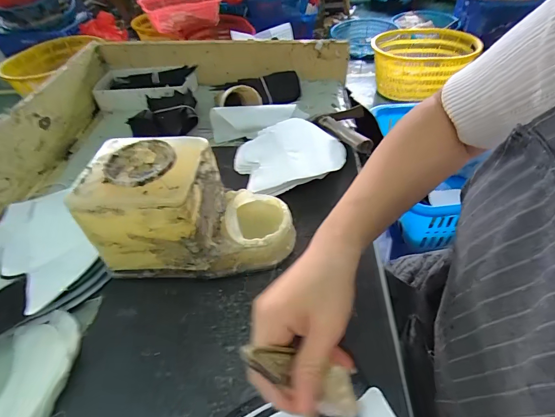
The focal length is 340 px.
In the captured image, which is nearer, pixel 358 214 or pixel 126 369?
pixel 358 214

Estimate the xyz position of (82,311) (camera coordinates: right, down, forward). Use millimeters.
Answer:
(-218, 115, 406)

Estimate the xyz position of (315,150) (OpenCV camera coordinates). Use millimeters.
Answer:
(58, -88, 510)

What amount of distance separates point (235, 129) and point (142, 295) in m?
0.319

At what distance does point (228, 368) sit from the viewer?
0.321 m

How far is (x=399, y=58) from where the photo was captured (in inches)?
85.06

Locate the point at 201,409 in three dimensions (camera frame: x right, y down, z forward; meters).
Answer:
(-0.063, 0.167, 0.301)

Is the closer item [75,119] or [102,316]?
[102,316]

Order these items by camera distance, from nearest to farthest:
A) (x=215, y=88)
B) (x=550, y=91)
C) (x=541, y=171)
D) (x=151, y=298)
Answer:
(x=541, y=171) < (x=550, y=91) < (x=151, y=298) < (x=215, y=88)

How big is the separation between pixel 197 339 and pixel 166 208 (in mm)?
131

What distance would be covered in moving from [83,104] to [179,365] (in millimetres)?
582

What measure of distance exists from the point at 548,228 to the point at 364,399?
0.635 ft

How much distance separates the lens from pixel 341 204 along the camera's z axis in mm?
283

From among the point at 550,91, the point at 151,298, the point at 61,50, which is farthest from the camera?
the point at 61,50

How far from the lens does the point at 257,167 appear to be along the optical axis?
49.9 centimetres

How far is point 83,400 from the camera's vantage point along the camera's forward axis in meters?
0.319

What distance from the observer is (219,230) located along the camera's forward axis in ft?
1.256

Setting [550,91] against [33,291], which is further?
[33,291]

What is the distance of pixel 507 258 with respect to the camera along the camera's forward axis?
189 mm

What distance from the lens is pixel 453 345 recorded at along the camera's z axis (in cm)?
24.4

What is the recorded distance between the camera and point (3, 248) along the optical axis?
43.1cm

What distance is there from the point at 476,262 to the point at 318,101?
54.8cm

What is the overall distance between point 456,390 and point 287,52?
2.226 feet
